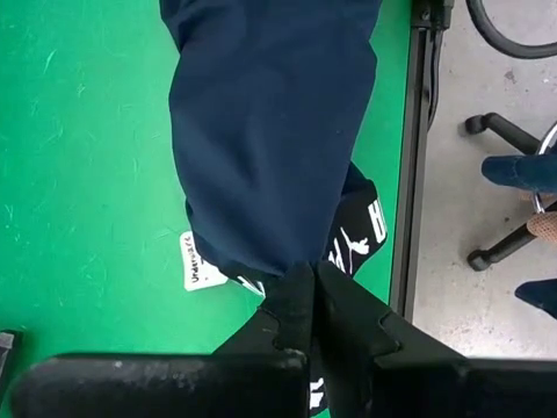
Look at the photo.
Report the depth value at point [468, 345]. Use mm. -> 1101 mm.
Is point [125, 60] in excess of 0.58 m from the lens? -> no
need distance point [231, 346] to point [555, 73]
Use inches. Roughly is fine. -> roughly 58 in
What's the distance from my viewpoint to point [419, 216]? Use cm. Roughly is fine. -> 31 cm.
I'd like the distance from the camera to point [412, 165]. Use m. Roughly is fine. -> 0.32 m, roughly.
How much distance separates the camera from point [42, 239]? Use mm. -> About 308 mm.
